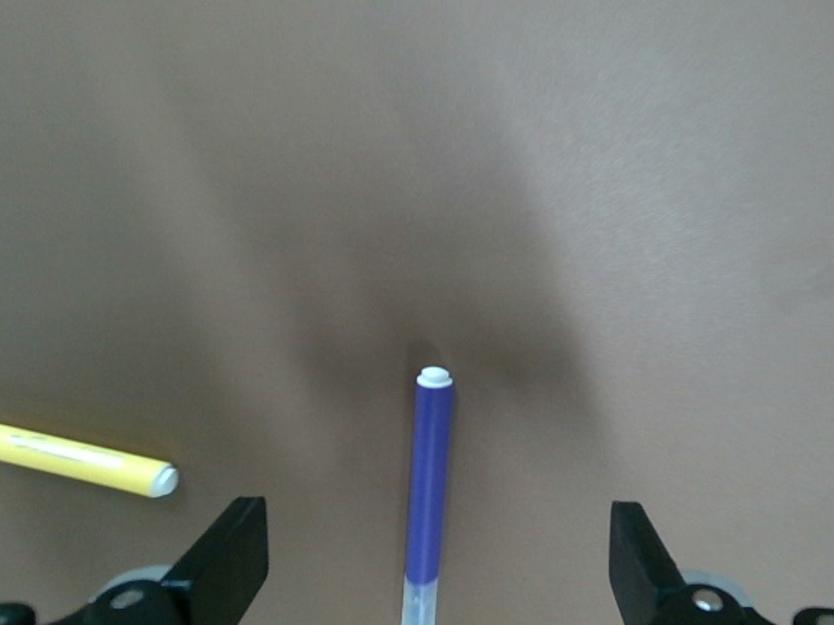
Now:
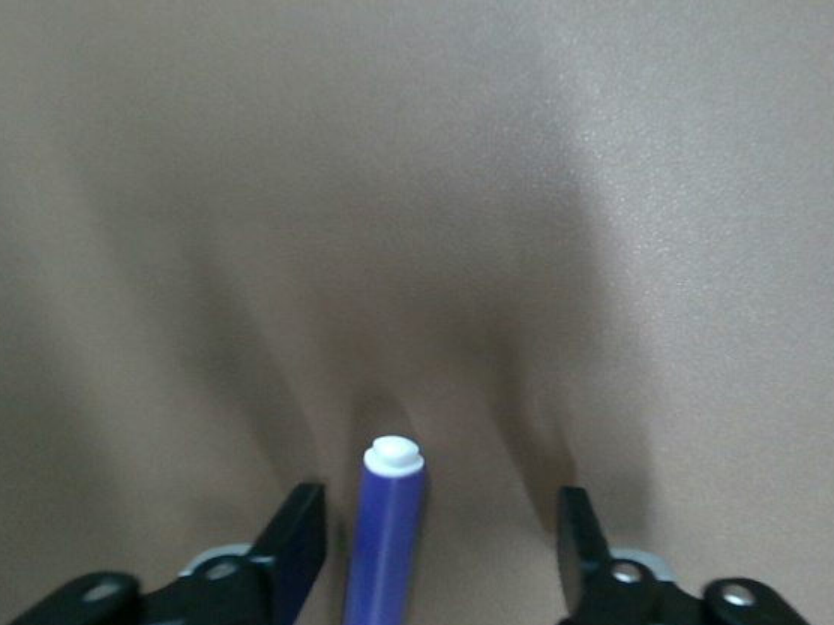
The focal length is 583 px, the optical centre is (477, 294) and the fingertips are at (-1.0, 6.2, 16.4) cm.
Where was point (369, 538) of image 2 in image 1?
[422, 433]
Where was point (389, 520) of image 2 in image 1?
[434, 415]
